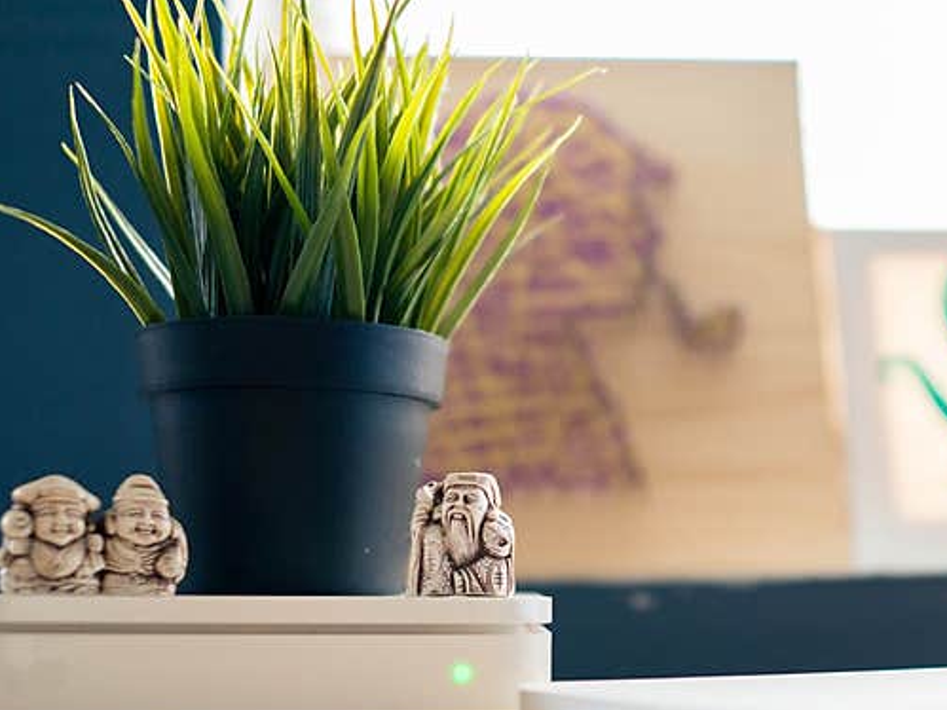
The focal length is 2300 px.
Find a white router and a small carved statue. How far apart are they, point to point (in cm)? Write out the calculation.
White router: at (240, 657), depth: about 62.5 cm
Small carved statue: at (141, 541), depth: about 64.8 cm
Difference in the image plane: about 4.5 cm
Depth difference = 64.8 - 62.5 = 2.3 cm
Total distance = sqrt(difference in the image plane^2 + depth difference^2) = sqrt(4.5^2 + 2.3^2) = 5.1 cm
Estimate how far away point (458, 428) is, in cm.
98.7
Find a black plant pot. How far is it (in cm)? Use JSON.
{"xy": [291, 447], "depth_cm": 66.6}
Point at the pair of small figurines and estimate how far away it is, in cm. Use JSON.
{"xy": [88, 543], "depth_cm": 64.2}
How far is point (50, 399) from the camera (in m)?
0.946
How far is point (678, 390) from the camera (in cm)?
99.2
